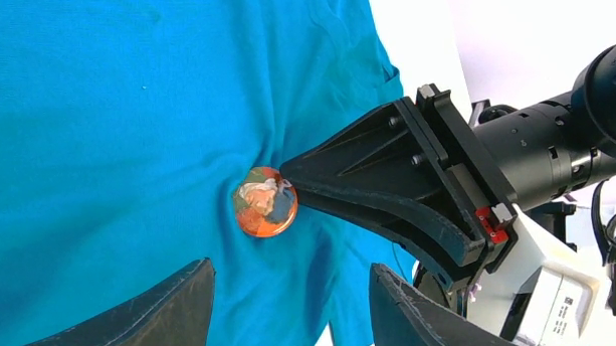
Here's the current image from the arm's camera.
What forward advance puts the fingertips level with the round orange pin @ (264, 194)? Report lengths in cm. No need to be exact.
approximately 10 centimeters
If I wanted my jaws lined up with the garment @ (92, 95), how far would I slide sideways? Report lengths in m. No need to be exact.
0.09 meters to the left
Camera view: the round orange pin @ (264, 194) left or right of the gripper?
left
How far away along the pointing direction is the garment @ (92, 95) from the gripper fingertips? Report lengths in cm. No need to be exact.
approximately 9 centimeters
